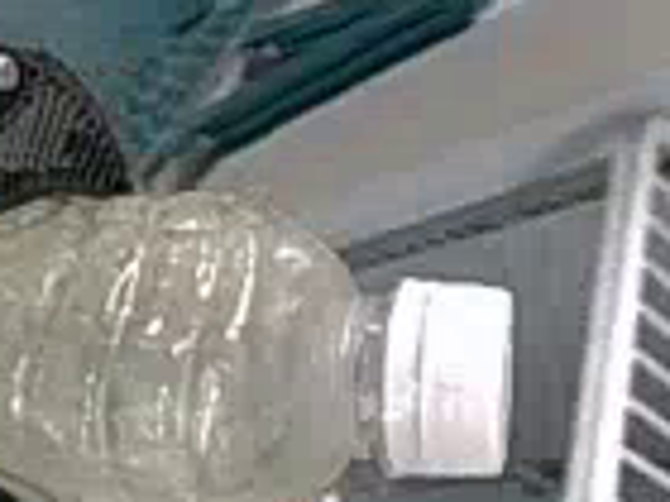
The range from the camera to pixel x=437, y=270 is 19.8 in.
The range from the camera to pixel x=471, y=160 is 16.5 in.
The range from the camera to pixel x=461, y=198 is 17.4 in.
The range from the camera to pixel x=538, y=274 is 19.0 in.
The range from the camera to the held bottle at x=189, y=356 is 6.0 in.
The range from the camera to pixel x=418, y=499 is 30.8 in.
